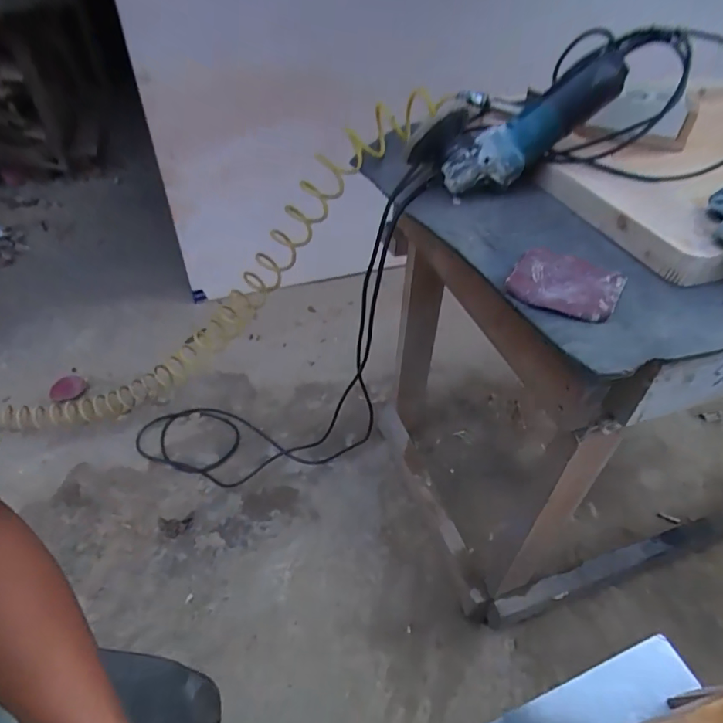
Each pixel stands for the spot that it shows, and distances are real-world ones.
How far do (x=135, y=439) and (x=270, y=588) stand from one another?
0.628m

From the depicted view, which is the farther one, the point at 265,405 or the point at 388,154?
the point at 265,405

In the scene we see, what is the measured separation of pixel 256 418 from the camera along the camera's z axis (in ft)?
4.987

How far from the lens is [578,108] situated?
0.664 metres

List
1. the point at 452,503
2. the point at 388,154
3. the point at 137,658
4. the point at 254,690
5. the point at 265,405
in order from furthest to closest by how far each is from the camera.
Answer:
the point at 265,405 → the point at 452,503 → the point at 254,690 → the point at 388,154 → the point at 137,658

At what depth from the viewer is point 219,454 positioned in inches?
55.41

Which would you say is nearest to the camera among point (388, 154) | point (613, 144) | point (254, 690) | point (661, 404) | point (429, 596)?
point (661, 404)

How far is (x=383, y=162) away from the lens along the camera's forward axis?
2.846 feet

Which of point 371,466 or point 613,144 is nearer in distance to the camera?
point 613,144

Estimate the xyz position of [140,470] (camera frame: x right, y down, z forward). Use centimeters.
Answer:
(-61.3, 30.3, 135.9)

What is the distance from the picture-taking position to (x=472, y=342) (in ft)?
4.964

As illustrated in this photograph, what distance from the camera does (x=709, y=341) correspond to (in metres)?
0.475

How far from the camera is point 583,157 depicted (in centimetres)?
65.5

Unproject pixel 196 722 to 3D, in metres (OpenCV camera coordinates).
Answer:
(-0.188, 0.412, 0.560)

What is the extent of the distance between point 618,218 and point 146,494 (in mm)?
1254

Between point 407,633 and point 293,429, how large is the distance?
695 mm

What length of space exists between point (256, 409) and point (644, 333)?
1225 millimetres

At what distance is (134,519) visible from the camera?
4.119ft

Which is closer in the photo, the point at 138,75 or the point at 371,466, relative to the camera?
the point at 371,466

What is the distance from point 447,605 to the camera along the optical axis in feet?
3.596

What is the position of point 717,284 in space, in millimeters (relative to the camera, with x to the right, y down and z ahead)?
(394, -85, 544)

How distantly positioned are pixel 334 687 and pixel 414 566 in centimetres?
30.6

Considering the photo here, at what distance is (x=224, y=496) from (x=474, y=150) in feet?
3.371
